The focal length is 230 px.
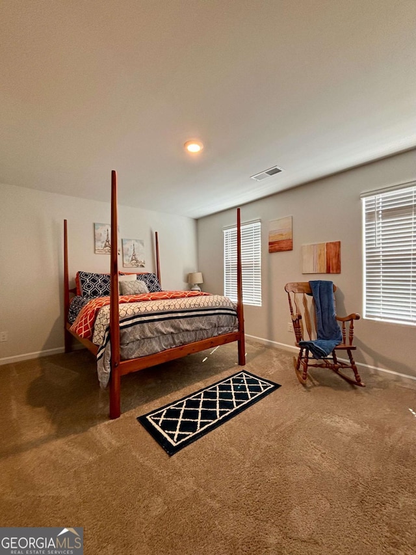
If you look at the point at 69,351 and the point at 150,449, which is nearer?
the point at 150,449

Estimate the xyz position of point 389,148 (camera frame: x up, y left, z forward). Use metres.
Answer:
(1.32, -1.85, 2.30)

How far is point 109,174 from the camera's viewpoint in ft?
9.14

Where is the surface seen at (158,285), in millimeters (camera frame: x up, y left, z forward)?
(-149, 877, 3992)

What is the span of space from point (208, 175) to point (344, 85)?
1647mm

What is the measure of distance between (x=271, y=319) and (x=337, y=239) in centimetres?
150

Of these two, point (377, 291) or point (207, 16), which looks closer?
point (207, 16)

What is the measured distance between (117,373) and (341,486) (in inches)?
62.8

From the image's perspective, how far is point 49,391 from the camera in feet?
7.41

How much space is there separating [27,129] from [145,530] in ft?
9.37

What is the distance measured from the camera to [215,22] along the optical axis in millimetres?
1158

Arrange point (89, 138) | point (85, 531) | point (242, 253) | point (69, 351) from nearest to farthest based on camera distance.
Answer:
point (85, 531)
point (89, 138)
point (69, 351)
point (242, 253)

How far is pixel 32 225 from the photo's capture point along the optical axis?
3211mm

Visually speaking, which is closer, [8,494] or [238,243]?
[8,494]

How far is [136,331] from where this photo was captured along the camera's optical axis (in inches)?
76.2

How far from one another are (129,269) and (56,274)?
1.10 m

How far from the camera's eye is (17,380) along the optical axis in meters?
2.50

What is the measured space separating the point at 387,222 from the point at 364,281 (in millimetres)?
682

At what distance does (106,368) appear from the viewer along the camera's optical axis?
1778 millimetres

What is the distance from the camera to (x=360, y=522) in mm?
1025

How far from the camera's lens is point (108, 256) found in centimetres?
386

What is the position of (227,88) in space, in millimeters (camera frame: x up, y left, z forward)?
(1299, -136, 1554)

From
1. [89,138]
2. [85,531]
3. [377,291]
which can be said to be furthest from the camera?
[377,291]
